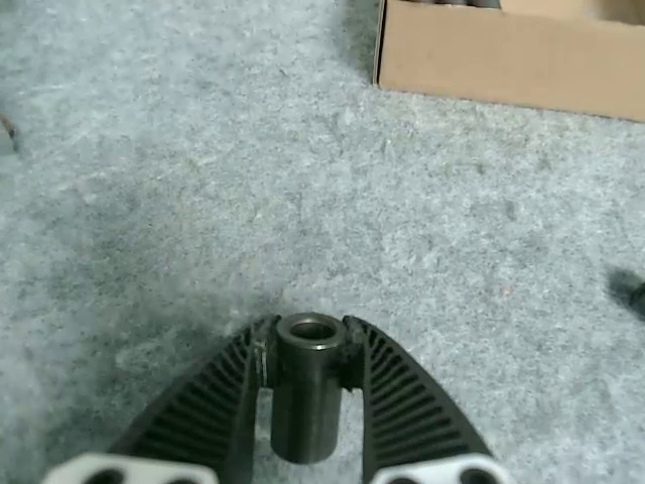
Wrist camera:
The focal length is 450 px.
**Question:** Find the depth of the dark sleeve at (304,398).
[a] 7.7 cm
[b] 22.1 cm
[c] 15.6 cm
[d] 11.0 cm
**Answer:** [d] 11.0 cm

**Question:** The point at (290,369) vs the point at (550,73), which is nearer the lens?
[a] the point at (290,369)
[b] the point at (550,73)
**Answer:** [a] the point at (290,369)

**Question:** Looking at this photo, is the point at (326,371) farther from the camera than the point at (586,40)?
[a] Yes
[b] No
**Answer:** [b] No

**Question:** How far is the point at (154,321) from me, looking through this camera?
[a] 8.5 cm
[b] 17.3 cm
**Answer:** [b] 17.3 cm

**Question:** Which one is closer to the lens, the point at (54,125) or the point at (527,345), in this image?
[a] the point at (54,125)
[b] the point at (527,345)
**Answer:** [b] the point at (527,345)

